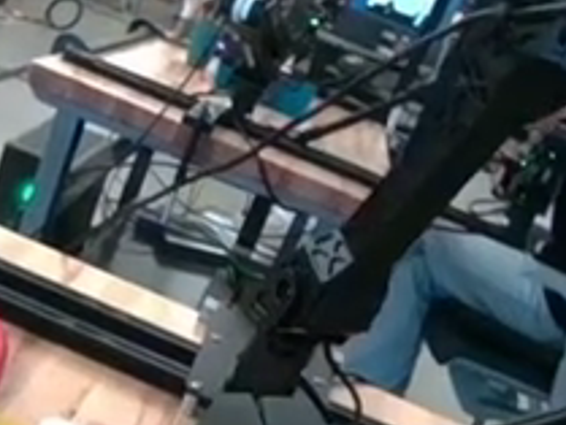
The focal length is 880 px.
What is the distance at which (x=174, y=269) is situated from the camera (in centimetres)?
285.8

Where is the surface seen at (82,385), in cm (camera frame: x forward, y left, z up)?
(69.8, 16.5, -14.2)

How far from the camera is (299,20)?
5.817 feet

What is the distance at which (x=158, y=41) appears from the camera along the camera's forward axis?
2451mm

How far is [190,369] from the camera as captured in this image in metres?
0.758

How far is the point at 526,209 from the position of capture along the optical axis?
6.696 feet

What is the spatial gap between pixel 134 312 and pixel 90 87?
0.985 meters

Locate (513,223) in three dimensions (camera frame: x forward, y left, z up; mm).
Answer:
(2077, -514, -31)

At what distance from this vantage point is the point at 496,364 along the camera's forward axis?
227.1 centimetres

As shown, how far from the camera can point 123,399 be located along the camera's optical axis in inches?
27.78

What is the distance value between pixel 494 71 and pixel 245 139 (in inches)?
49.40

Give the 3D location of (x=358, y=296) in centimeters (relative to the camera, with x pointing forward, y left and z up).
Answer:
(69.8, -5.7, -6.7)

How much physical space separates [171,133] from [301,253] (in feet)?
3.570

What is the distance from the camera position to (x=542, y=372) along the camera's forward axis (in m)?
2.271

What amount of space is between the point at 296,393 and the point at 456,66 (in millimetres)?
308

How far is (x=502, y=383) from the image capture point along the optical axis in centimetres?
224.2

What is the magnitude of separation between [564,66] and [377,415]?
1.342 ft
